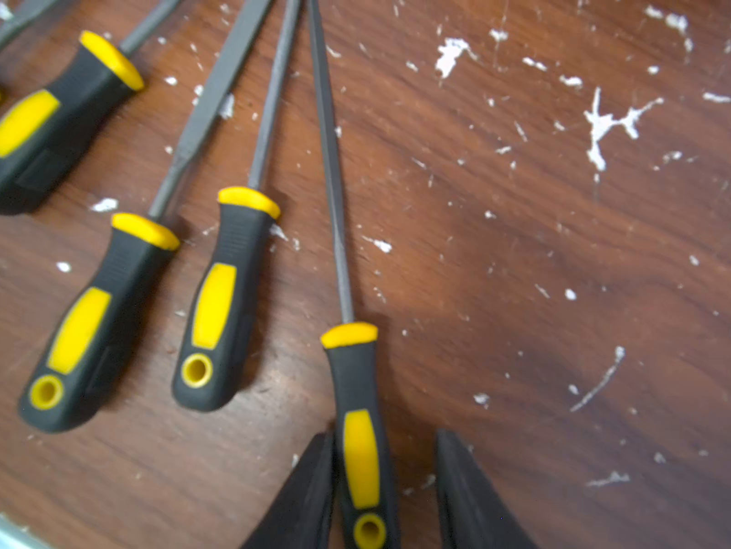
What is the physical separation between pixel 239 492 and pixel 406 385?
2.48 inches

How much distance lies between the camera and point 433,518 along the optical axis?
0.325 ft

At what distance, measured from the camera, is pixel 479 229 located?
4.25 inches

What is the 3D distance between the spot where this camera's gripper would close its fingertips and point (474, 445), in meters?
0.031

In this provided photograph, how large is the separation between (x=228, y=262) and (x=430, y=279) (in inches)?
2.58

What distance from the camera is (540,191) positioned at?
4.31 inches

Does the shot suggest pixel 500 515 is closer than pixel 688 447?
Yes

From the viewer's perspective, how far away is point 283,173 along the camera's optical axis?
109 millimetres

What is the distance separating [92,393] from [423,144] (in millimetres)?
128

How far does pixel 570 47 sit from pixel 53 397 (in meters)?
0.203

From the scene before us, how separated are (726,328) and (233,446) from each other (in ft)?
0.559

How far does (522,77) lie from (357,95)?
0.061 m

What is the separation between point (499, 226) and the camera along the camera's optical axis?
0.108 m

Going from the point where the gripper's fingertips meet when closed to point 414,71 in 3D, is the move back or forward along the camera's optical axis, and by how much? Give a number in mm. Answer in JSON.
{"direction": "forward", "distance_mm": 19}

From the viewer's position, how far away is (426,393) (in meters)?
0.102

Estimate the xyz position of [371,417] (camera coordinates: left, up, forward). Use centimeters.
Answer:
(-0.2, -3.7, 8.6)

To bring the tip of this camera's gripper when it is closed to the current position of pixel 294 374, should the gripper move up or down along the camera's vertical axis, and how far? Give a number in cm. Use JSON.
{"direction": "up", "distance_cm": 2.0}

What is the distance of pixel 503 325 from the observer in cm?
10.5

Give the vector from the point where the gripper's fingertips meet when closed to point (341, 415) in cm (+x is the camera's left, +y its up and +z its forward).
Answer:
(1.2, 1.4, -0.7)

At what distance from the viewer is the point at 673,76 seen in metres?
0.114

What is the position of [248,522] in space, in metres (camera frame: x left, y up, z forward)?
(0.037, -0.074, 0.098)

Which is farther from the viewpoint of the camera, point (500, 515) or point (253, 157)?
point (253, 157)

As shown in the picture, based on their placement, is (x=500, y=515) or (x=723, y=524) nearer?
(x=500, y=515)

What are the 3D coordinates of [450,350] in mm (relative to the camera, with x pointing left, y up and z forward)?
(-29, -24, 104)

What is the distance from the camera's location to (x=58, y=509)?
9.9 cm
